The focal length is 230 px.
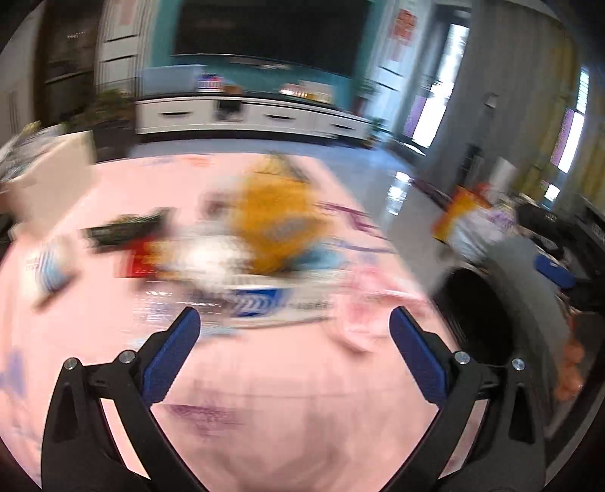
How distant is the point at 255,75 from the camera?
1610mm

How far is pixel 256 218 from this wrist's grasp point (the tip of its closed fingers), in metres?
0.106

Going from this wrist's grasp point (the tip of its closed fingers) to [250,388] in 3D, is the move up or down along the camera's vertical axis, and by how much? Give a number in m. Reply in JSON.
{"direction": "down", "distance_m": 0.095}

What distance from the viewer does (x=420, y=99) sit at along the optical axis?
2.179 metres

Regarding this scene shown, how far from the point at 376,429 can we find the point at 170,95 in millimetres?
2016

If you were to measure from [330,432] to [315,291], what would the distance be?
0.478ft

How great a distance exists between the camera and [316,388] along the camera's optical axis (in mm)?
188

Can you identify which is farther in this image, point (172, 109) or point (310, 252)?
point (172, 109)

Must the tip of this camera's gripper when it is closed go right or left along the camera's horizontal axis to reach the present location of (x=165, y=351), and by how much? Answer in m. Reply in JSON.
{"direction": "left", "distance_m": 0.047}

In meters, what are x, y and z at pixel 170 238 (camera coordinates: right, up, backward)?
(-0.167, 0.007, -0.286)

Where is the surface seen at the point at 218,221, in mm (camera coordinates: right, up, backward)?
(-97, 29, -290)

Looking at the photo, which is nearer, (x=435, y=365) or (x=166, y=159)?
(x=435, y=365)

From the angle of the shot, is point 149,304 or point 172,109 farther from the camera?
point 172,109

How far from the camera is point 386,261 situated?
0.345 m

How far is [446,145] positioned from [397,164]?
23.42 inches

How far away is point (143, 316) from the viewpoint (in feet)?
0.652

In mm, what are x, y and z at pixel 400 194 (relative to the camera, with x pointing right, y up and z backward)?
(815, 378, -1617)

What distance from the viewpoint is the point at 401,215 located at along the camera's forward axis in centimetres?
136.3

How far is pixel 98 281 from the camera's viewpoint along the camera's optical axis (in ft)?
0.680

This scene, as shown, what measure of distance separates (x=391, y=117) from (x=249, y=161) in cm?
259.1

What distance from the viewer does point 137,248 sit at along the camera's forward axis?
0.223 meters

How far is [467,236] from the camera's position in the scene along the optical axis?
88.1cm

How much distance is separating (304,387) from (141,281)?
0.212 meters

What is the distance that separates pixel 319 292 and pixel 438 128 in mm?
2413

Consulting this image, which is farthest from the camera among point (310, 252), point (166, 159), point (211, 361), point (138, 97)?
point (138, 97)

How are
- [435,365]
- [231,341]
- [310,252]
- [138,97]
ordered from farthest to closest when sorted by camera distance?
[138,97] > [310,252] > [231,341] > [435,365]

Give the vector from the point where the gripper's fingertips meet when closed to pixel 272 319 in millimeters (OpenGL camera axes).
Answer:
(-21, -41, -94)
